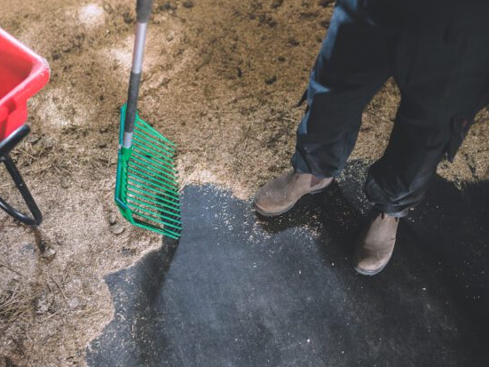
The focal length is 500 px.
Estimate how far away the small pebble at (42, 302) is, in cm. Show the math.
Opposite edges: (43, 293), (43, 313)
Physical size ≈ 7.6 cm
Size in pixels = 313 - 293 = 20 px
Distance = focal length * physical size / size in pixels = 500 * 7.6 / 20 = 190.0 cm
